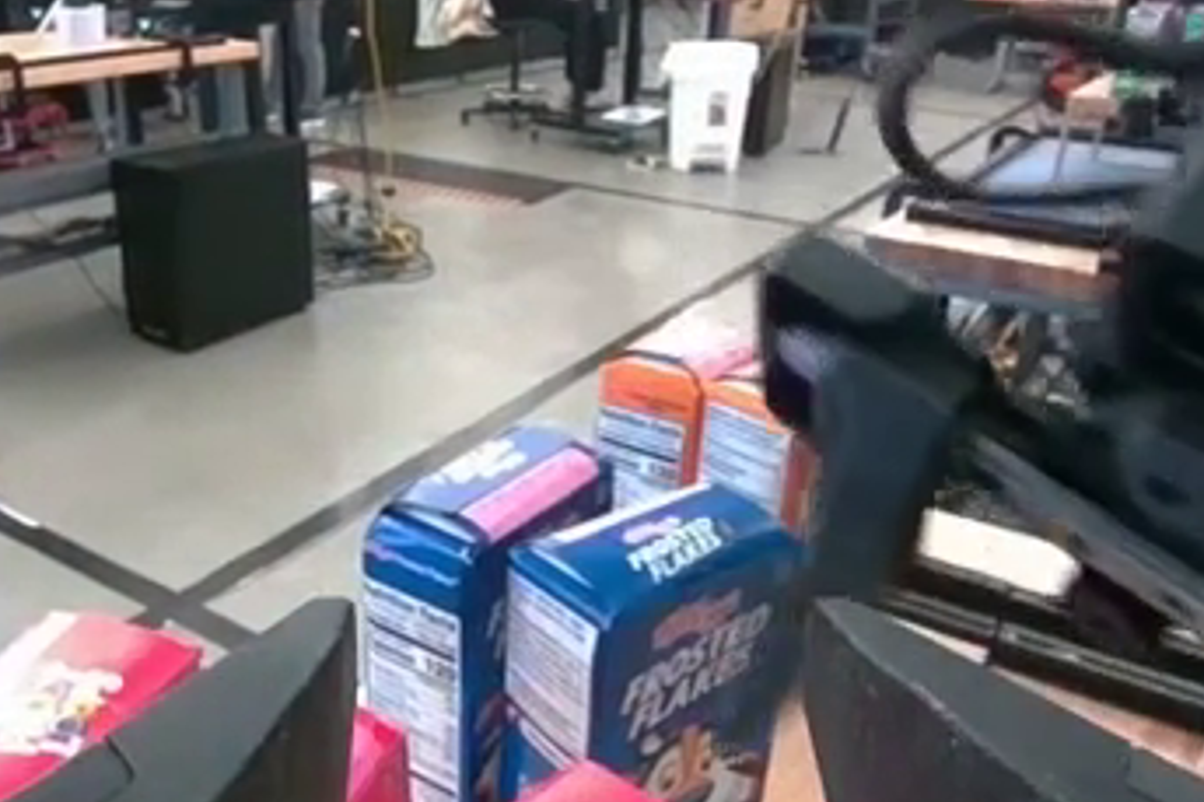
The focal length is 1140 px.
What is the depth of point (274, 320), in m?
3.866
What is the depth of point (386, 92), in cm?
652.6
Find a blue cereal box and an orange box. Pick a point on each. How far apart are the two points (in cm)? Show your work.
Blue cereal box: pixel (523, 485), depth ≈ 32.9 cm
Orange box: pixel (691, 348), depth ≈ 43.4 cm
Offset in the image plane ≈ 8.3 cm
Depth offset = 43.4 − 32.9 = 10.5 cm
Total distance = √(offset in the image plane² + depth offset²) = √(8.3² + 10.5²) = 13.4 cm
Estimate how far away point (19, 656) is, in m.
0.249
